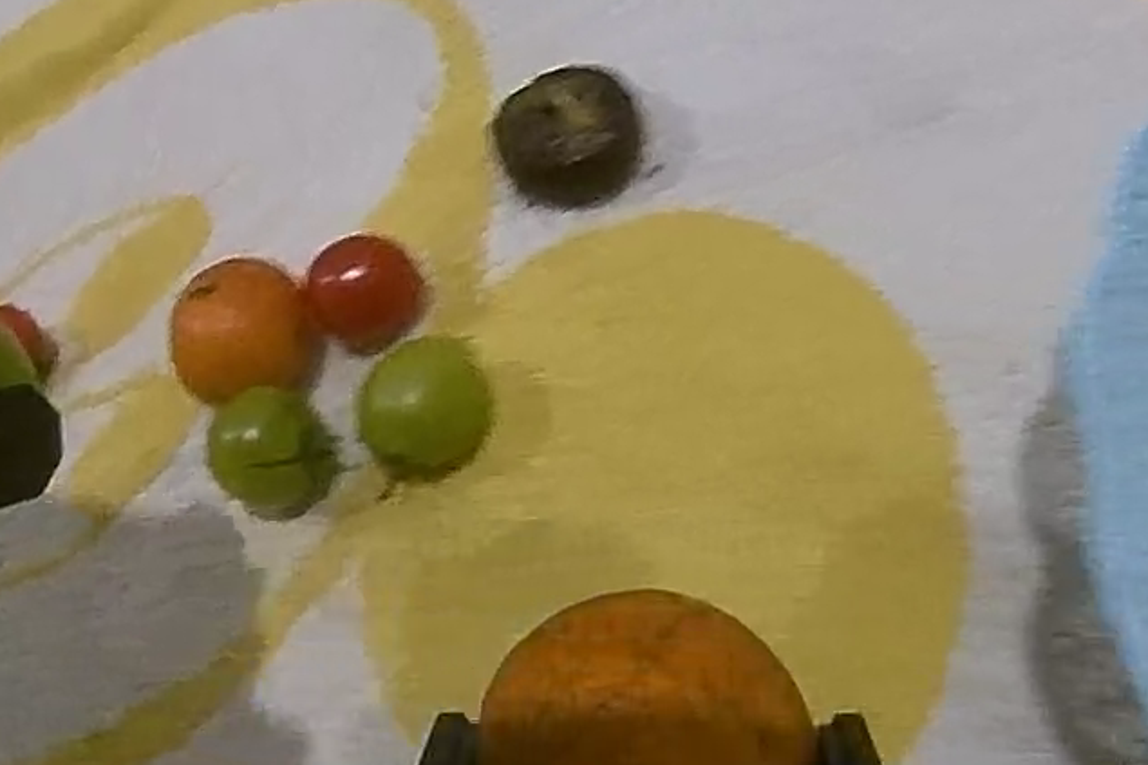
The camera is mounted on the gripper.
From the camera's view, does putting your hand on the left side of the dark wrinkled fruit at pixel x=566, y=138 and pushing move the dark wrinkled fruit at pixel x=566, y=138 toward the small red tomato at pixel x=366, y=284?
A) no
B) yes
A) no
A point one quarter of the way from the dark wrinkled fruit at pixel x=566, y=138 toward the small red tomato at pixel x=366, y=284 lies on which side of the dark wrinkled fruit at pixel x=566, y=138, right or left?
A) right
B) left
B) left
